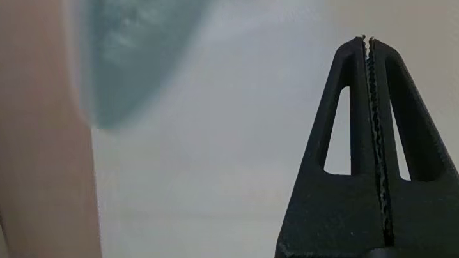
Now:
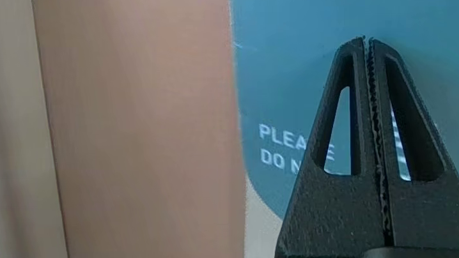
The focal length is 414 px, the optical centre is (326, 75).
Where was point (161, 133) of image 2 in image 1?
out of view
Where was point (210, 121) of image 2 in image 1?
out of view
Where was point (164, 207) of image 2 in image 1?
out of view
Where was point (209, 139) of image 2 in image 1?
out of view
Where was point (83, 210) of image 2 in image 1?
out of view
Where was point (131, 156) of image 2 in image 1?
out of view
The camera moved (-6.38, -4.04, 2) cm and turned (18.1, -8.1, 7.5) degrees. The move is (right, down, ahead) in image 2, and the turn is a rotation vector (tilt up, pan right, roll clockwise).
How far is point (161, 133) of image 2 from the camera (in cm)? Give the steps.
In image 1: out of view, so can't triangulate
Estimated depth ≈ 34.5 cm
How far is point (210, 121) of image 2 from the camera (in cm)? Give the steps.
In image 1: out of view, so can't triangulate
Estimated depth ≈ 30.6 cm
